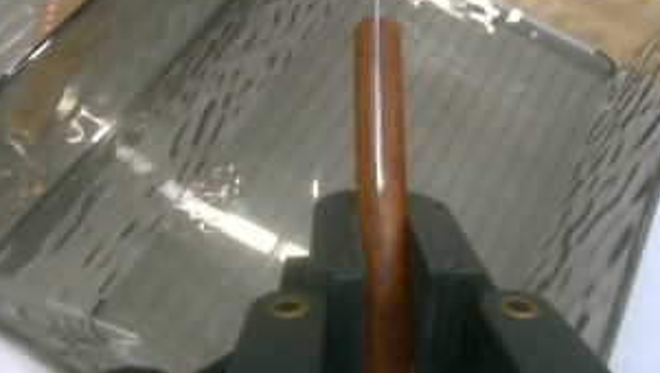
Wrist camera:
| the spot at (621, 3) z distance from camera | 0.23 m. |
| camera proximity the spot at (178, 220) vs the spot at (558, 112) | The spot at (178, 220). |
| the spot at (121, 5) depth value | 0.17 m. |
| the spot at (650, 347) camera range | 0.20 m. |
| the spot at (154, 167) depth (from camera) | 0.21 m. |
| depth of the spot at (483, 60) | 0.25 m. |
